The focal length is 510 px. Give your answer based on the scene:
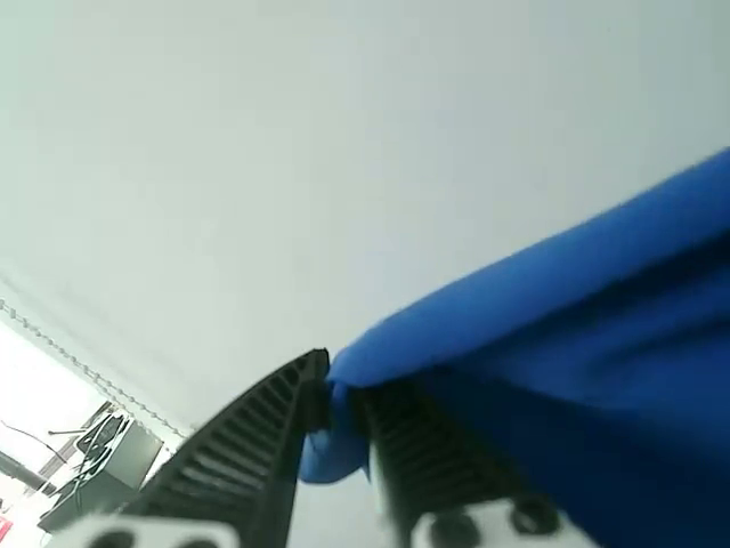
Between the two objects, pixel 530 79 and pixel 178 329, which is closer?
pixel 530 79

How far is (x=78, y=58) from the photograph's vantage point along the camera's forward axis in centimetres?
42.3

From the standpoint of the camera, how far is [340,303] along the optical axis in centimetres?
52.1

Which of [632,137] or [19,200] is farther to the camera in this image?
[19,200]

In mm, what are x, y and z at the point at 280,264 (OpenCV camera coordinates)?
(-81, -11, 503)

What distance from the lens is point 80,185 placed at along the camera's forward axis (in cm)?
47.2

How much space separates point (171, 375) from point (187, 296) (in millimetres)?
102

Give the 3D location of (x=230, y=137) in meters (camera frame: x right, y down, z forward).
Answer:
(-0.115, -0.120, 0.449)

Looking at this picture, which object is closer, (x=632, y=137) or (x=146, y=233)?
(x=632, y=137)

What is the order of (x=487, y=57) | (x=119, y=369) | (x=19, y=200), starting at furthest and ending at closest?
(x=119, y=369)
(x=19, y=200)
(x=487, y=57)

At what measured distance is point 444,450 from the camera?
96 millimetres

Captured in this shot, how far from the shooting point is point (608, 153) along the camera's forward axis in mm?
442

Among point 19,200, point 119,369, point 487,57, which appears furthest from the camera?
point 119,369

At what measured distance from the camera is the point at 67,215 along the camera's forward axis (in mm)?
489

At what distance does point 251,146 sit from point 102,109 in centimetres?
12.8

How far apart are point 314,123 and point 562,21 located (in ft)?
0.69

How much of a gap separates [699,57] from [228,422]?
0.46 m

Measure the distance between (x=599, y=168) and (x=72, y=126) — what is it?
0.46 meters

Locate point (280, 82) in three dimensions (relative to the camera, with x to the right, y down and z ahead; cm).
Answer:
(-6.9, -15.9, 42.8)

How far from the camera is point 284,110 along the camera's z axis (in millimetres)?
438

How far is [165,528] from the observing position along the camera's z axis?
72mm

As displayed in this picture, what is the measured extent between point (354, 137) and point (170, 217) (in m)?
0.19

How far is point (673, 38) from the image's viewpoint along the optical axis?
1.294 feet
